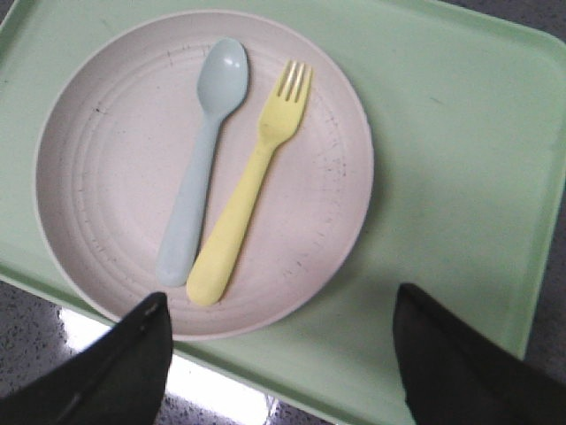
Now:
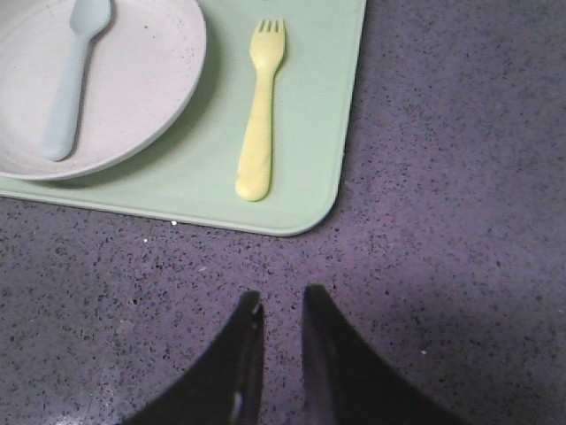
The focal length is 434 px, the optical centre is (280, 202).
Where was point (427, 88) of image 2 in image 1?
out of view
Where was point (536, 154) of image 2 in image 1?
out of view
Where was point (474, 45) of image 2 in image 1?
out of view
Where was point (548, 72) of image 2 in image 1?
out of view
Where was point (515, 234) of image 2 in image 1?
out of view
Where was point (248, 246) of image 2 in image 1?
out of view
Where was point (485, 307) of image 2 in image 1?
out of view
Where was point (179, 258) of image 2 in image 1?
out of view
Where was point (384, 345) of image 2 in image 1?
out of view
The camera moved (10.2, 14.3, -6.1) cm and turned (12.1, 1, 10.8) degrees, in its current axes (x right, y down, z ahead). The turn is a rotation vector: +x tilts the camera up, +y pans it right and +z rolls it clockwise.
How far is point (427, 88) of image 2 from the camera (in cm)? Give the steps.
In image 1: out of view, so can't triangulate
Depth by eye ≈ 31.4 cm
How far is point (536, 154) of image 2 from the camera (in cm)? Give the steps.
In image 1: out of view, so can't triangulate
Depth by eye ≈ 28.5 cm
